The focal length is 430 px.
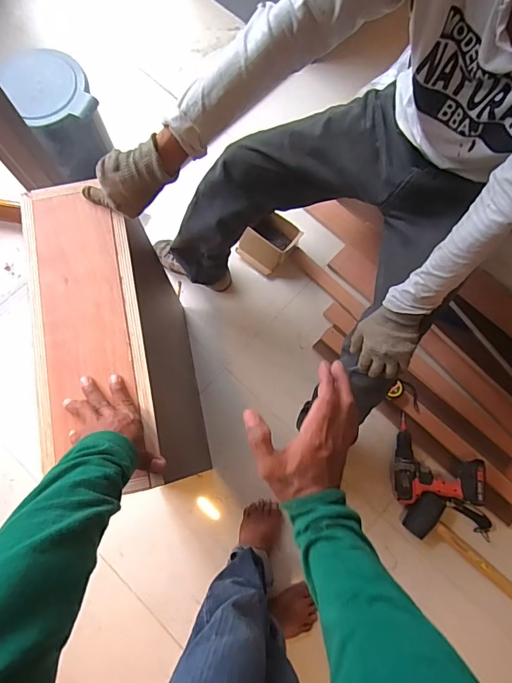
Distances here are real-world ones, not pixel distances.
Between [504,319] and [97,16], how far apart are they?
1.796 metres

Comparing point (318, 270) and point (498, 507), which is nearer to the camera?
point (498, 507)

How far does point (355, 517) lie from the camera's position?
455 mm

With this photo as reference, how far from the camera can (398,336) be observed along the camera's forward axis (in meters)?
0.764

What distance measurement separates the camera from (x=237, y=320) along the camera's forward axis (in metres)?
1.315

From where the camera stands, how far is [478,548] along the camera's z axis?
113.3 centimetres

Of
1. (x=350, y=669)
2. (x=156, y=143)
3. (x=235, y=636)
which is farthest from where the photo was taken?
(x=235, y=636)

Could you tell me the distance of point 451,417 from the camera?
1.221 m

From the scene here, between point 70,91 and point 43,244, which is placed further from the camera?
point 70,91

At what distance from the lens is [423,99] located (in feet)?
2.188

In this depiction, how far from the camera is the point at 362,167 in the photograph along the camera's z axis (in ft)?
2.778

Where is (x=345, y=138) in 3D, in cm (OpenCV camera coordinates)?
(17.6, -40.1, 84.1)

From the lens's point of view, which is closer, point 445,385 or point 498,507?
point 498,507

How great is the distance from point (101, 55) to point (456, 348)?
1582 millimetres

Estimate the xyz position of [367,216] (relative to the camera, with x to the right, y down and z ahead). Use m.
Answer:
(0.310, -0.347, 1.184)

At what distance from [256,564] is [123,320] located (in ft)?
2.099

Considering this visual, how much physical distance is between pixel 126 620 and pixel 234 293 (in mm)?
925

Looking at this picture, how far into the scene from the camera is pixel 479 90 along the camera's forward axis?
0.616 meters

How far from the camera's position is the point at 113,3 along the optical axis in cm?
160.7

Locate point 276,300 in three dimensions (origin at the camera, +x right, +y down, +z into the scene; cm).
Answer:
(6.4, -12.7, 131.2)

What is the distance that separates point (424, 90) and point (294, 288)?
0.715 metres

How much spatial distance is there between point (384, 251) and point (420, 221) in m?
0.088

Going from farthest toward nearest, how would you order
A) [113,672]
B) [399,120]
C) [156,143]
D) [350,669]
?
[113,672] → [399,120] → [156,143] → [350,669]
